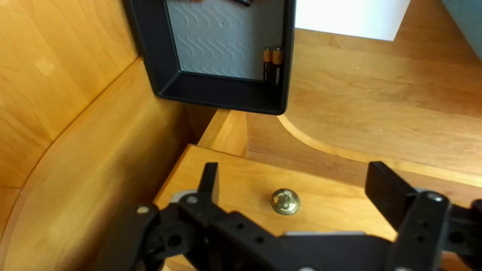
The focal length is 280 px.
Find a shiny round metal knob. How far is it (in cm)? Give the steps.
Pixel: (285, 200)
Opposite edges: (271, 201), (300, 201)
Size in the image = 300 - 271 = 29 px
Physical size: about 2.4 cm
Distance from the camera = focal length * physical size / size in the image = 280 * 2.4 / 29 = 23.2 cm
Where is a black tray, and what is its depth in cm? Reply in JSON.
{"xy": [213, 90], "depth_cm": 35.2}
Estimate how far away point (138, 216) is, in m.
0.10
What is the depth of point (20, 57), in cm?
21.1
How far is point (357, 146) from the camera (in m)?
0.41
